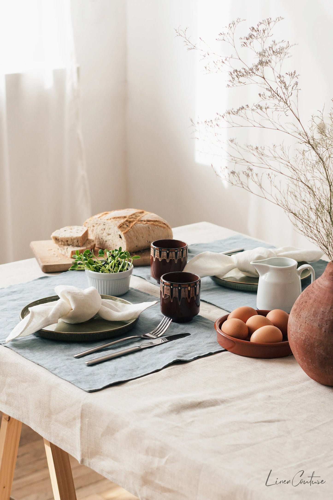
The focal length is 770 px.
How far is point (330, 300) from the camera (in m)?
1.20
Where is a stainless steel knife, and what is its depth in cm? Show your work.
Location: (136, 348)
Edge pixels: (85, 363), (189, 333)
Size in pixels = √((189 - 85)² + (363 - 333)²) = 108 px
Actual size ≈ 18.8 cm
Depth = focal length · actual size / size in pixels = 770 · 18.8 / 108 = 134.0 cm
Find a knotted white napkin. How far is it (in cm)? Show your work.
Location: (75, 310)
Edge pixels: (9, 334), (156, 301)
Size in pixels = √((156 - 9)² + (334 - 301)²) = 151 px
Actual size ≈ 27.4 cm
Depth = focal length · actual size / size in pixels = 770 · 27.4 / 151 = 139.7 cm
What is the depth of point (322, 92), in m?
2.56
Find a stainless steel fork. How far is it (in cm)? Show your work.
Location: (148, 335)
Edge pixels: (74, 357), (169, 324)
Size in pixels = √((169 - 74)² + (357 - 324)²) = 101 px
Actual size ≈ 18.5 cm
Depth = focal length · actual size / size in pixels = 770 · 18.5 / 101 = 141.0 cm
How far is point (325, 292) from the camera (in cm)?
120.2
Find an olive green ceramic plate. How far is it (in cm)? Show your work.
Location: (83, 328)
Edge pixels: (20, 318), (132, 327)
Size in pixels = √((132 - 20)² + (327 - 318)²) = 112 px
Actual size ≈ 20.2 cm
Depth = focal length · actual size / size in pixels = 770 · 20.2 / 112 = 138.9 cm
